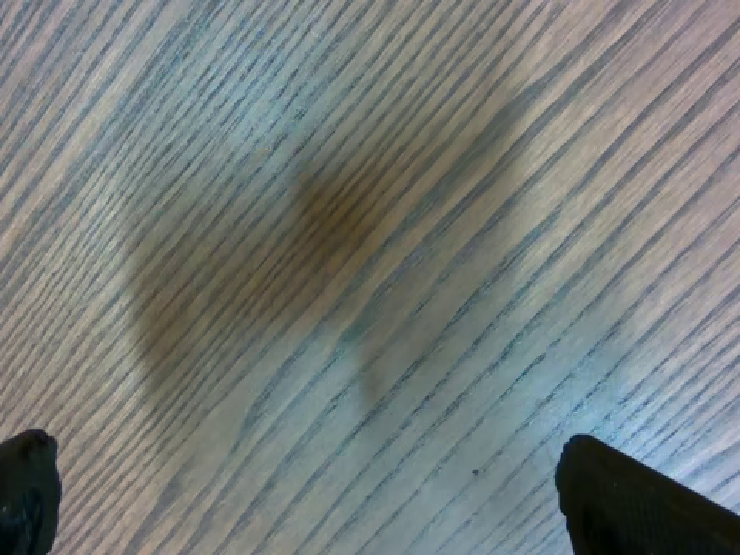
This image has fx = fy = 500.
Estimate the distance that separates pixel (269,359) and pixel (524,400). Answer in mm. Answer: 83
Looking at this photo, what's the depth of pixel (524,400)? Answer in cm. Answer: 16.5
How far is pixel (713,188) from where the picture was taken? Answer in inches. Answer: 6.0
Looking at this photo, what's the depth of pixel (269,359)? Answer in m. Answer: 0.157
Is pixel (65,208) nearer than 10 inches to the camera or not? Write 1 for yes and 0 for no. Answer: 1
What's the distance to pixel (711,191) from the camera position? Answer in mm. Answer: 153
